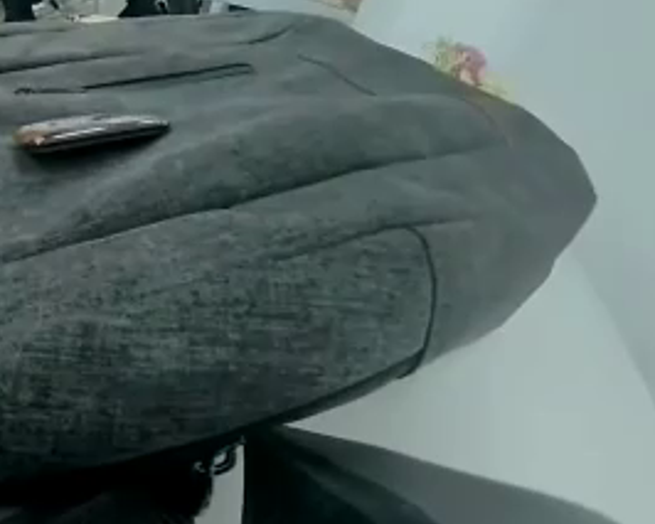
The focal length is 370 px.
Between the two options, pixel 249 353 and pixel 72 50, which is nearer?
pixel 249 353

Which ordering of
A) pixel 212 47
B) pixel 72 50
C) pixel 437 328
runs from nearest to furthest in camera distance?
pixel 437 328 < pixel 72 50 < pixel 212 47

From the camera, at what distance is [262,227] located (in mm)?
103

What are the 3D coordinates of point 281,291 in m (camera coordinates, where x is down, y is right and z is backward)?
(0.008, -0.012, -0.097)

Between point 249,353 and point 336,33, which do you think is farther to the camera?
point 336,33

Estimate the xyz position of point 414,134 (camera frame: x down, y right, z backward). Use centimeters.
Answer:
(-4.8, 3.4, -14.0)

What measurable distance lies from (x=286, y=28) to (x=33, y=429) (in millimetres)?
330

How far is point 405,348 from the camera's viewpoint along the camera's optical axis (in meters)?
0.109

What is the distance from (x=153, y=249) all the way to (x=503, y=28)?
0.913 m

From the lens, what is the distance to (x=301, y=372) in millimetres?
94

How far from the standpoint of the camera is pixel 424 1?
2.449 ft

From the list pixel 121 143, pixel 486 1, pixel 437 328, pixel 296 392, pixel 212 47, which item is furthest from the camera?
pixel 486 1

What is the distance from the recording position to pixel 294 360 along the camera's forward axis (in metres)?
0.094

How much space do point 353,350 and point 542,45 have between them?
784 mm

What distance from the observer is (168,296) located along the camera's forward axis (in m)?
0.088

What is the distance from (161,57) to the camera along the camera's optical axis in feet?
0.725

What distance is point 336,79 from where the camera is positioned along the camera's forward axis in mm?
234

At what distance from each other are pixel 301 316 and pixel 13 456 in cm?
7.8

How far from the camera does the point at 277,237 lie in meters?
0.102

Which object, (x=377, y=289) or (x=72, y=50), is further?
(x=72, y=50)

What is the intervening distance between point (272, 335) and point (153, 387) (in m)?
0.032

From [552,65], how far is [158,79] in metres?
0.690

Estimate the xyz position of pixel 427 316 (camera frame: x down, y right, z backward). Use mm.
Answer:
(16, 30, -112)
